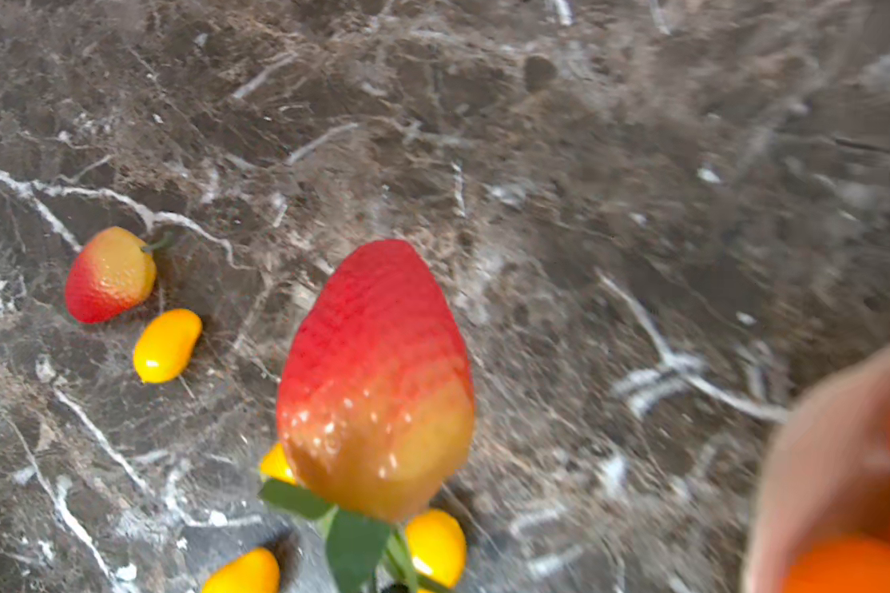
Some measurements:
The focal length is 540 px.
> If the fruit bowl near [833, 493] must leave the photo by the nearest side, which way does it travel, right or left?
right
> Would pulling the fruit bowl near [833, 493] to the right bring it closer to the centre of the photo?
no
